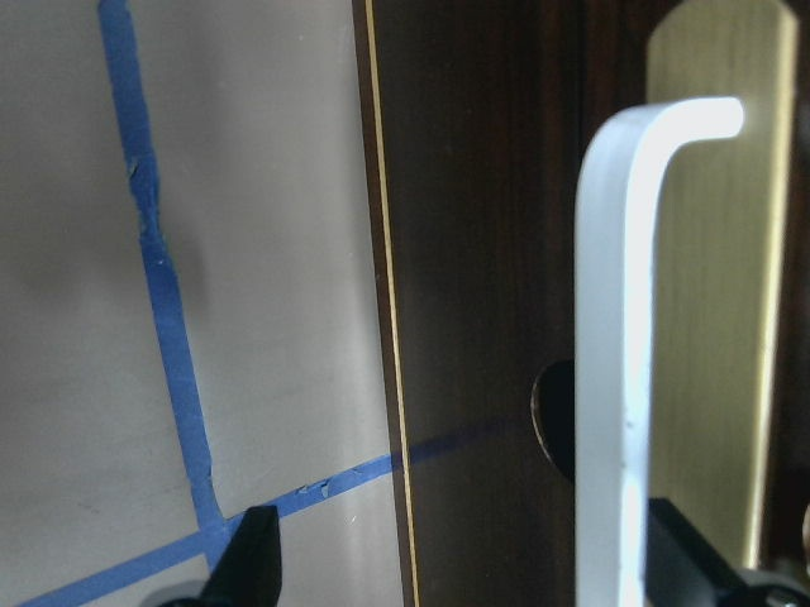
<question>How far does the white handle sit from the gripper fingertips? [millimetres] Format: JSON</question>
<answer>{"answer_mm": 106}</answer>
